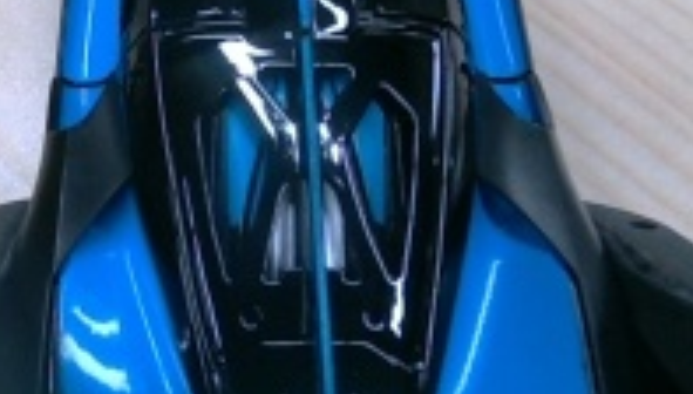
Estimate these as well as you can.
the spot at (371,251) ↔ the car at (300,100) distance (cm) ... 1.7
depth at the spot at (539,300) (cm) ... 7.7
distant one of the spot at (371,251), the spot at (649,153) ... spot at (649,153)
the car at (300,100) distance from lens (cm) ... 7.8
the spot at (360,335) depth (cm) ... 7.2
